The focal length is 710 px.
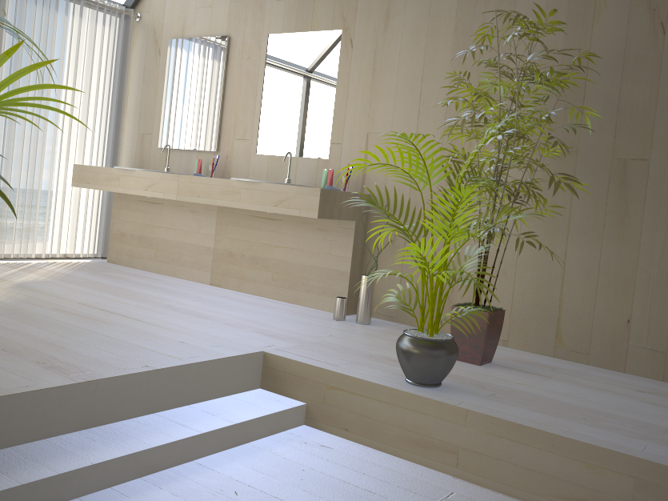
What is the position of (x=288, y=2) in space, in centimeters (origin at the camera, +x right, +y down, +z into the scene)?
(-32, -174, 492)

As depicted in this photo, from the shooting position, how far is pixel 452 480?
105 inches

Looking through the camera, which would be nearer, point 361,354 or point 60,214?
point 361,354

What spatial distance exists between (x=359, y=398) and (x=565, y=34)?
2281mm

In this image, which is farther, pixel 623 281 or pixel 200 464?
pixel 623 281

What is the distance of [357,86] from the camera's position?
15.0 feet

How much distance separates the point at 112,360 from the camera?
2.81m

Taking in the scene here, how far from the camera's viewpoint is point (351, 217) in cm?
438

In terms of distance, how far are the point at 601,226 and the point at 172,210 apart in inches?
124

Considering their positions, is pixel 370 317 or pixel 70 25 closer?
pixel 370 317

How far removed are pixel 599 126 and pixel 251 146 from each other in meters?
2.45

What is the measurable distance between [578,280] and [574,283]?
0.10 feet

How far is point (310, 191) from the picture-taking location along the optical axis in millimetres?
4128

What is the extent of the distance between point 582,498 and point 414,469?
62 centimetres

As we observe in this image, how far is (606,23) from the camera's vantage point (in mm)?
3665

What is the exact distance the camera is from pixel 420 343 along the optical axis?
2.85m

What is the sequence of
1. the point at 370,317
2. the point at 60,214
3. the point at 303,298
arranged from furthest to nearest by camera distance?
the point at 60,214 → the point at 303,298 → the point at 370,317

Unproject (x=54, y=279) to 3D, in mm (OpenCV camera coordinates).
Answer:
(-1834, 190, 4656)

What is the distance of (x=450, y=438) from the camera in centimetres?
270

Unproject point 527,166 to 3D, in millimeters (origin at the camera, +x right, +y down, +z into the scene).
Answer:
(937, -405, 3411)

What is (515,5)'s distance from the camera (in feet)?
13.0

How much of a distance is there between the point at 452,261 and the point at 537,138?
1.23m

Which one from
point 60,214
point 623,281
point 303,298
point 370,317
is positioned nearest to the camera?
point 623,281
